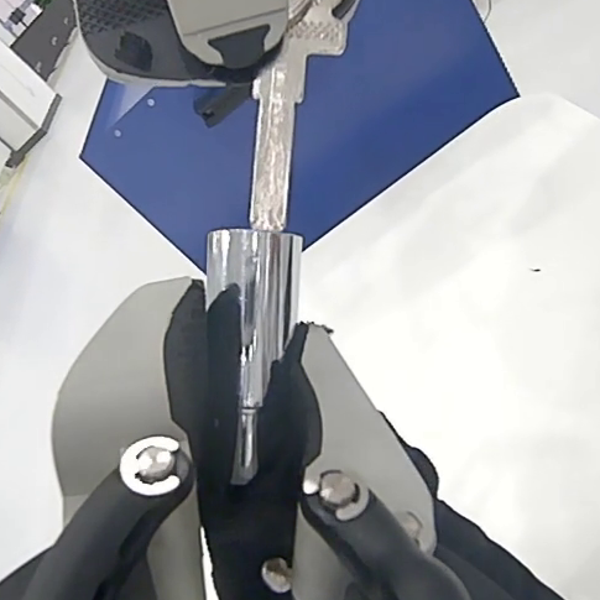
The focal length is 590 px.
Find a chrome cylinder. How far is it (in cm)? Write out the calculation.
Position in the image: (255, 264)
Endpoints: (237, 483), (255, 230)
Size in pixels = √((255 − 237)² + (483 − 230)²) = 254 px
Physical size ≈ 4.7 cm
Distance from the camera = focal length × physical size / size in pixels = 590 × 4.7 / 254 = 10.9 cm
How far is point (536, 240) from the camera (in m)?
0.444
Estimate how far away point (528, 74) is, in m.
1.615
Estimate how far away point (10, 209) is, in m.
5.251
